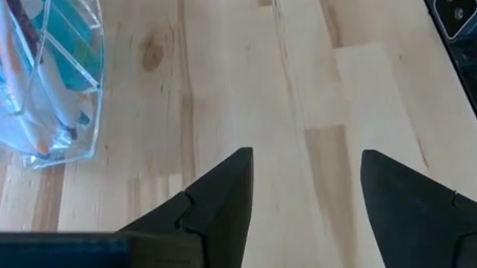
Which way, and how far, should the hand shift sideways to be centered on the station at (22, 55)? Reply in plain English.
It comes to 5.8 in left.
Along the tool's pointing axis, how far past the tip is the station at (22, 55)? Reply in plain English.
3.3 in in the pointing direction.
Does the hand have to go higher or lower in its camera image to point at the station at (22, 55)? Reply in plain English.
Nudge it up.
